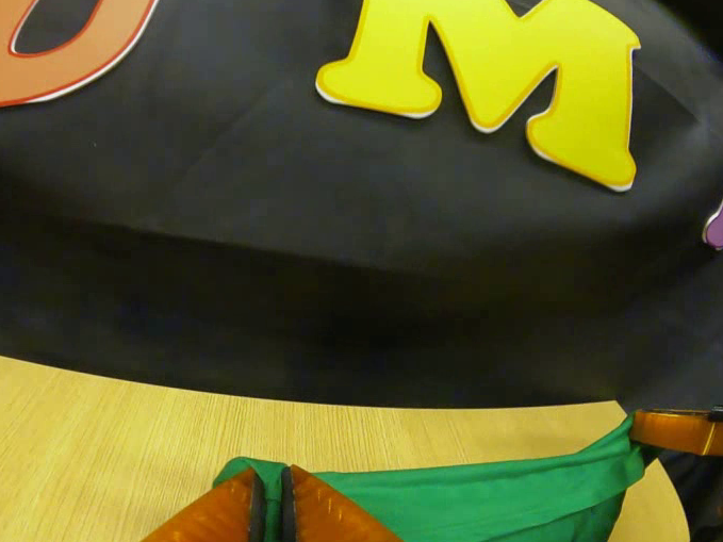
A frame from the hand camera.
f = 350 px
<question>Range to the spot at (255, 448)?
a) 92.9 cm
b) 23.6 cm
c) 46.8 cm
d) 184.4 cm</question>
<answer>b</answer>
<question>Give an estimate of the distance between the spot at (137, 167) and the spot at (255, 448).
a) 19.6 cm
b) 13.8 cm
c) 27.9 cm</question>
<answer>c</answer>
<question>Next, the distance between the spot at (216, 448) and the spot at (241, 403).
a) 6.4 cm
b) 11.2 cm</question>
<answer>a</answer>
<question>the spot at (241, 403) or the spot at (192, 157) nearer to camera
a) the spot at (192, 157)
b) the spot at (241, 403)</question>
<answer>a</answer>
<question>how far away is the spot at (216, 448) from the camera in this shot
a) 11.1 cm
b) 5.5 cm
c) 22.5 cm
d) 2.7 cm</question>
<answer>c</answer>
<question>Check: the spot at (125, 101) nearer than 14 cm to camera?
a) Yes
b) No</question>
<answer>b</answer>
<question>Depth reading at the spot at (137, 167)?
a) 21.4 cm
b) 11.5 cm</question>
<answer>a</answer>
